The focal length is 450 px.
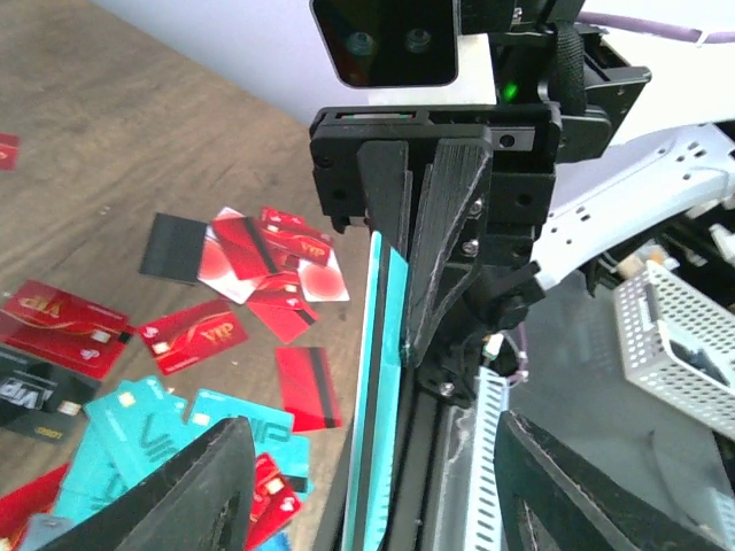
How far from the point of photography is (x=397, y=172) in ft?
0.539

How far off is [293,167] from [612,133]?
1.457 ft

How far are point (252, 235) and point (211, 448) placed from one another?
1.505 feet

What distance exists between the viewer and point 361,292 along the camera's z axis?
54.0 centimetres

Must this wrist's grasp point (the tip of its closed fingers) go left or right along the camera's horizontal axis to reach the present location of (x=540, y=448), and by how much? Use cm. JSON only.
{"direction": "right", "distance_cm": 2.8}

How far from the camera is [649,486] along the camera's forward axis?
55.3 centimetres

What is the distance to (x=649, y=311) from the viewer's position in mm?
678

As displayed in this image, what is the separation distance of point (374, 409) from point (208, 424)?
302 millimetres

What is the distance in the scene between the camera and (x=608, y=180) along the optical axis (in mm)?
431

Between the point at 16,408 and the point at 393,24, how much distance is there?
0.360m

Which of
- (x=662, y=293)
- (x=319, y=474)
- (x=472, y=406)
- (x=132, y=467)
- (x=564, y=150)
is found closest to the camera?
(x=564, y=150)

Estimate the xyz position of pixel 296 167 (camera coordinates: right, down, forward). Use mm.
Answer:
(-106, -158, 632)

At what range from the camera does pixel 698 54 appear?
27.8 cm

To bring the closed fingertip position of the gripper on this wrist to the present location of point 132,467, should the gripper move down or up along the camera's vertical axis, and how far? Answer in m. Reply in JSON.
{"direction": "down", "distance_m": 0.103}

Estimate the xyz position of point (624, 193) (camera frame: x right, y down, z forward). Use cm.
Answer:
(23.5, -8.0, 41.6)

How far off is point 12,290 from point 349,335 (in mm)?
304

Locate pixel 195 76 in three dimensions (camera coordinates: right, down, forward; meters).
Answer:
(-0.260, -0.300, 0.658)

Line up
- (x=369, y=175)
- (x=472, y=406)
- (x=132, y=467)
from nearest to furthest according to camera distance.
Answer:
(x=369, y=175) → (x=132, y=467) → (x=472, y=406)

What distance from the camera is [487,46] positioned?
0.154m

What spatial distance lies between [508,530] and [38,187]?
512 mm

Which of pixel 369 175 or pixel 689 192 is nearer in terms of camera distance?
pixel 369 175

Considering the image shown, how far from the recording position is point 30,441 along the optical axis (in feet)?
1.015

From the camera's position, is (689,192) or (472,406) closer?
(689,192)

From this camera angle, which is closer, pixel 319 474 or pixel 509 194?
pixel 509 194

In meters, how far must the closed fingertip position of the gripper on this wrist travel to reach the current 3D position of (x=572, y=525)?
0.044

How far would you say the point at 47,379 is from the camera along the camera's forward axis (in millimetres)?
336

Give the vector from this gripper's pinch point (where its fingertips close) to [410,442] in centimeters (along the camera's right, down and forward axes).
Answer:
(3.7, 12.6, 34.7)
